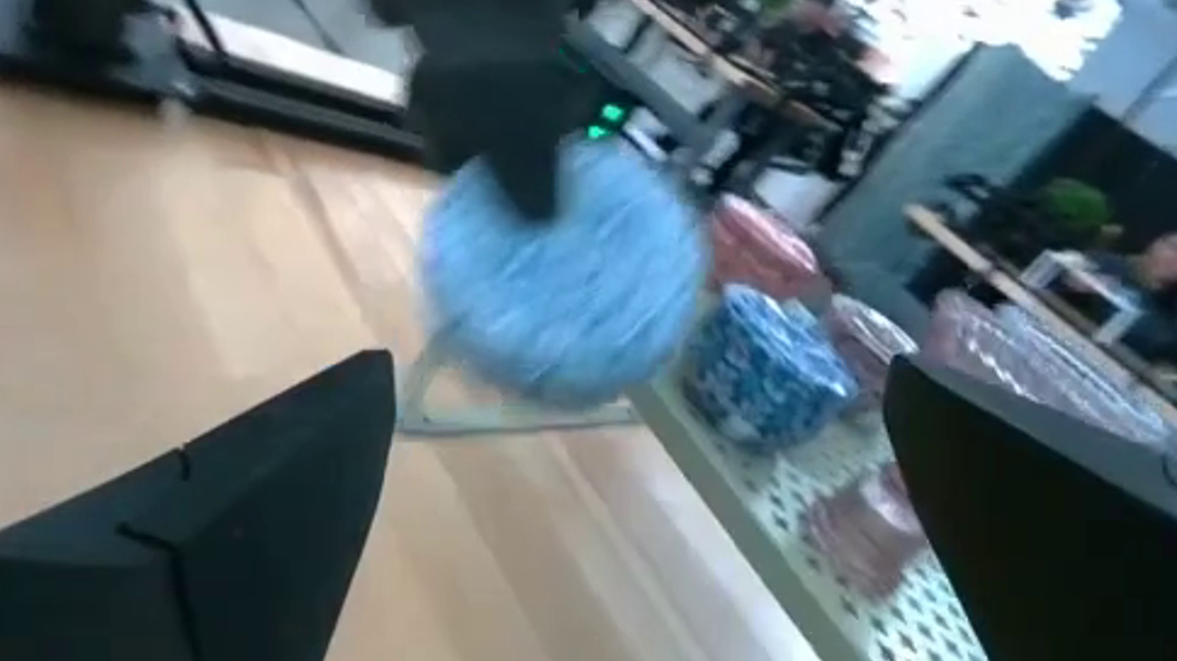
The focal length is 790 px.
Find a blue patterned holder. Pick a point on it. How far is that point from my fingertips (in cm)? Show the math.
Where the fingertips would meet: pixel (651, 387), depth ≈ 10.9 cm
Blue patterned holder: pixel (769, 387), depth ≈ 29.7 cm
Forward = object depth − fingertip depth = 29.7 − 10.9 = 18.8 cm
Right of the fingertips ≈ 6.3 cm
Down from the fingertips ≈ 3.2 cm
Total distance = √(forward² + right² + down²) = √(18.8² + 6.3² + 3.2²) = 20.1 cm
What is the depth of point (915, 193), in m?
4.075
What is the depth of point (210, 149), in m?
0.518
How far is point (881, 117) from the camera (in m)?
4.106
